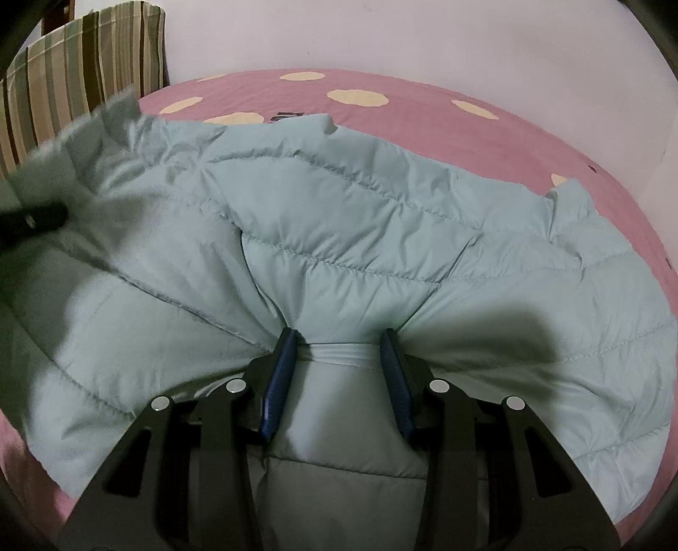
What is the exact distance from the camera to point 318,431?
82mm

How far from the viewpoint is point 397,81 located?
501mm

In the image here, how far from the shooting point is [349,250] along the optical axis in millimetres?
133

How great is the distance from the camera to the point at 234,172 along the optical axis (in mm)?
152

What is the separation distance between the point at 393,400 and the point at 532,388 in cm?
7.2

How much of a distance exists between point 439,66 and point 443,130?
0.35 meters

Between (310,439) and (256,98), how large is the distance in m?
0.53

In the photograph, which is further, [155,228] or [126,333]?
[155,228]

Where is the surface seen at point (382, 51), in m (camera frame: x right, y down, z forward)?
(0.115, -0.570, 0.481)

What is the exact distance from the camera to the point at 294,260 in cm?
13.1

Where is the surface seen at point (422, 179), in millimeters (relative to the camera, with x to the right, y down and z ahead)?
(55, -62, 158)

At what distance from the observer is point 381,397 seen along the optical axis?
0.314ft

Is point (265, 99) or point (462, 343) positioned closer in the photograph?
point (462, 343)

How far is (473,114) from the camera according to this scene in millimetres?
398

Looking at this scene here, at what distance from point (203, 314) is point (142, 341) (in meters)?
0.04

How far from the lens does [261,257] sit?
131 mm

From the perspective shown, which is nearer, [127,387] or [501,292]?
[127,387]

